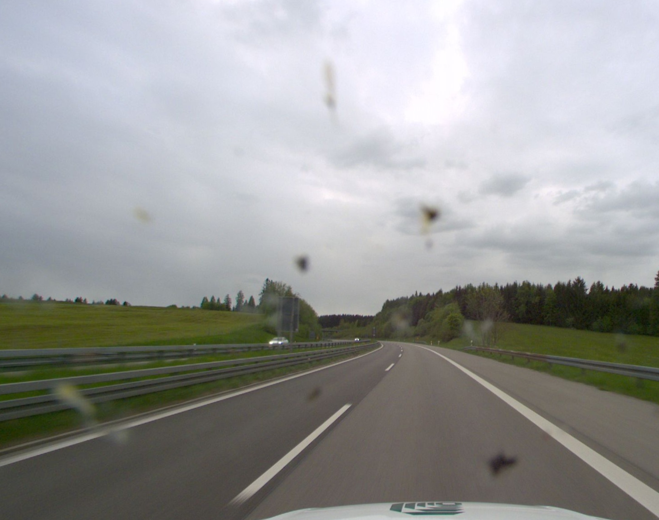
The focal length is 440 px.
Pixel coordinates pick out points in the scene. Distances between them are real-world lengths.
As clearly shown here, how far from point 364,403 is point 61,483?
6236 millimetres

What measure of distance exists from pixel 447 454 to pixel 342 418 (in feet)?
11.4

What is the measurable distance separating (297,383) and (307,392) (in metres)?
3.11

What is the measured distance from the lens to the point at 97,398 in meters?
9.48

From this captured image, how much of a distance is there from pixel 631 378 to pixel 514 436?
705cm

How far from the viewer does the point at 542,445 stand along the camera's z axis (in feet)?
17.3

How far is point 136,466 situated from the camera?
5.75 meters

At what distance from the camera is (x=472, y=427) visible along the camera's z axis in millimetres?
6762

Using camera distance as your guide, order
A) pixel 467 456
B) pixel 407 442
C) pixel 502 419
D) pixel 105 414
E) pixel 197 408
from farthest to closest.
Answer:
pixel 197 408, pixel 105 414, pixel 502 419, pixel 407 442, pixel 467 456

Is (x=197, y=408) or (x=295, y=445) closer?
(x=295, y=445)

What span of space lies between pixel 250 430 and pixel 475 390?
22.3 feet

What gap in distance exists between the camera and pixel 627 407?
308 inches

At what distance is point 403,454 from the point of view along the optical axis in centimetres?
533

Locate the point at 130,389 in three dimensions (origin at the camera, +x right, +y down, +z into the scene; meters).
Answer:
(-4.27, 2.87, 10.48)

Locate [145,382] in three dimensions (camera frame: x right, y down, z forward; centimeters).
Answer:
(-410, 284, 1087)

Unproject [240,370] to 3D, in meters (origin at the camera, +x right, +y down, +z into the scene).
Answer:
(-3.04, 3.90, 16.09)

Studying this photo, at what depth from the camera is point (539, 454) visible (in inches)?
194

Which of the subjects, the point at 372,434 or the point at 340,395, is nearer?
the point at 372,434

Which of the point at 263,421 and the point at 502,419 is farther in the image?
the point at 263,421

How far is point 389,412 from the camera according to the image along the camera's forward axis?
8.76 meters

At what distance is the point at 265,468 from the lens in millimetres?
5272

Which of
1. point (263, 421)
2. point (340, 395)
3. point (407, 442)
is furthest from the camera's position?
point (340, 395)

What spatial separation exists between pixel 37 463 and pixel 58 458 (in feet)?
0.79
